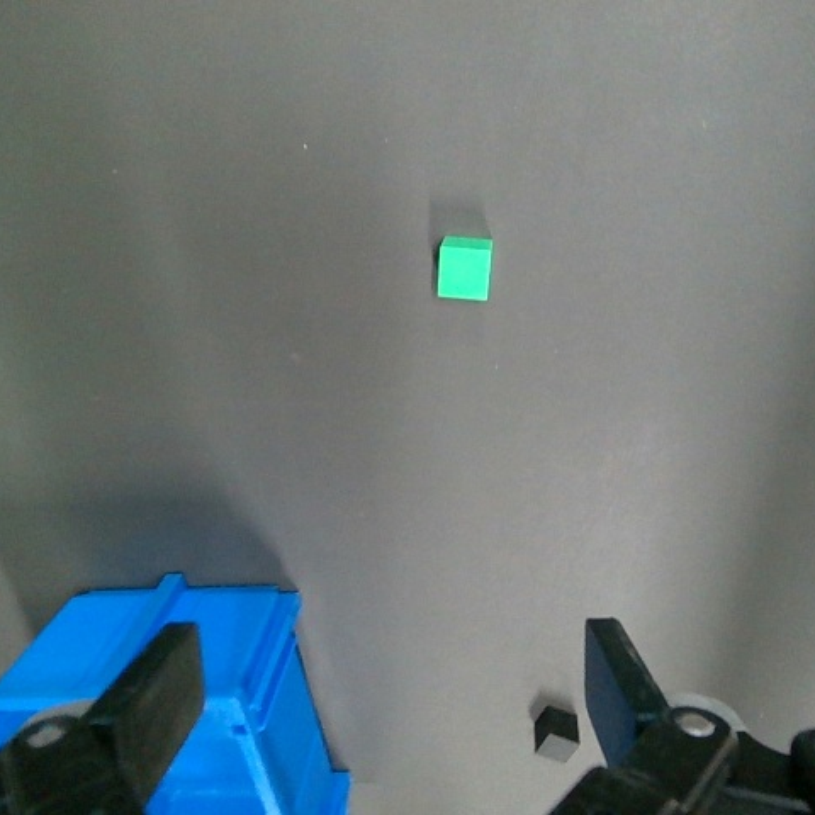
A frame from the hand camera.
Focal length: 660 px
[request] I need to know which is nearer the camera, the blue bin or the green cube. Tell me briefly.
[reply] The green cube.
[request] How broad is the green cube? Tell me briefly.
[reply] The green cube: about 0.035 m.
